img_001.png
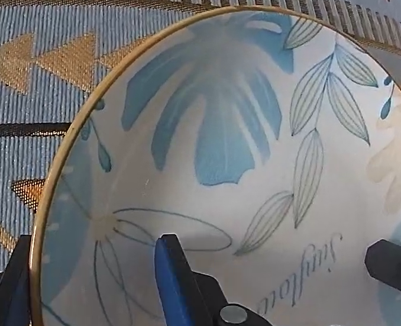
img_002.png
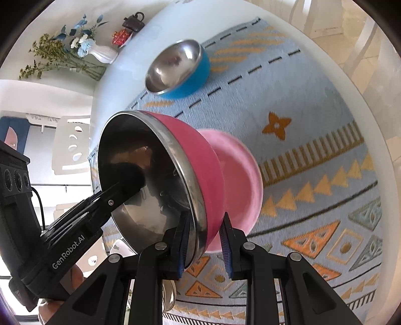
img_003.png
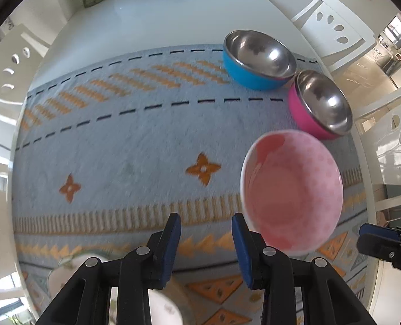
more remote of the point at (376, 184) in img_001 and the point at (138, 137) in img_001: The point at (376, 184) in img_001
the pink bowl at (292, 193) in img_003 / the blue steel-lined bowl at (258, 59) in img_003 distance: 22.1 centimetres
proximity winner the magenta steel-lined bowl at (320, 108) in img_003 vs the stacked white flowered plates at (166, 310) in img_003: The stacked white flowered plates
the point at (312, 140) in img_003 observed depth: 17.8 centimetres
